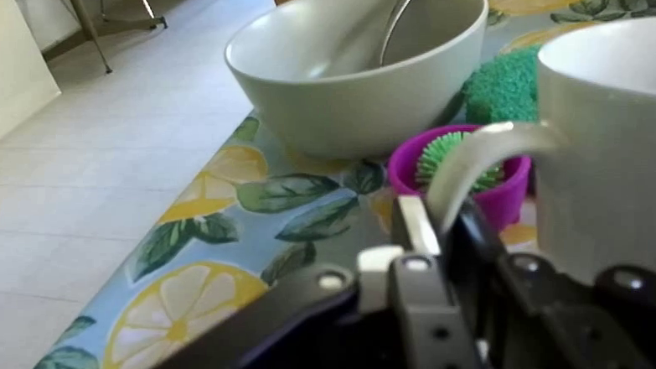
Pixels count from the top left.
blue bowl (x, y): No blue bowl in view
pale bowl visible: 1
